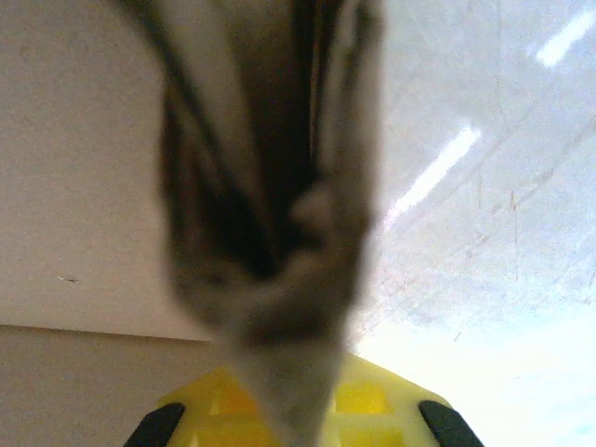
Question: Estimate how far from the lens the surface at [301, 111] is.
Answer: 9.4 centimeters, roughly.

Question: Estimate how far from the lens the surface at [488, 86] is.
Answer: 8.7 centimeters, roughly.

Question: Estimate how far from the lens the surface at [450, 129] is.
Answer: 9.5 centimeters, roughly.

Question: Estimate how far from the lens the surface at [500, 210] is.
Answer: 11.0 centimeters, roughly.

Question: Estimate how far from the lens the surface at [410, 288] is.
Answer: 13.5 centimeters, roughly.

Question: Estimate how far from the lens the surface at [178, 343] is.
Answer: 16.5 centimeters, roughly.

